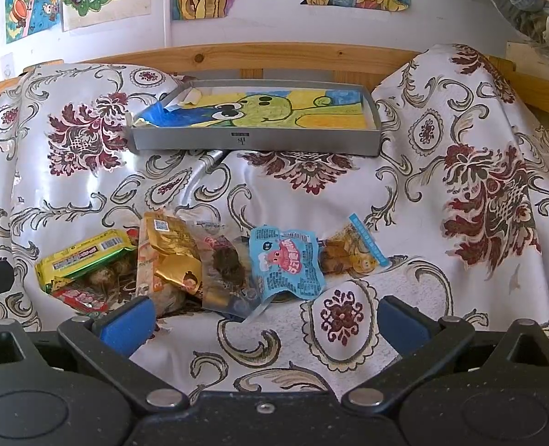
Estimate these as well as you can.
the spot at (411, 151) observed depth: 43.6 cm
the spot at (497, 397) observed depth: 4.9 cm
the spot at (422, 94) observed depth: 47.1 cm
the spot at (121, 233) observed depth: 35.2 cm
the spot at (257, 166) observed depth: 43.8 cm
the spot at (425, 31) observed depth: 61.9 cm
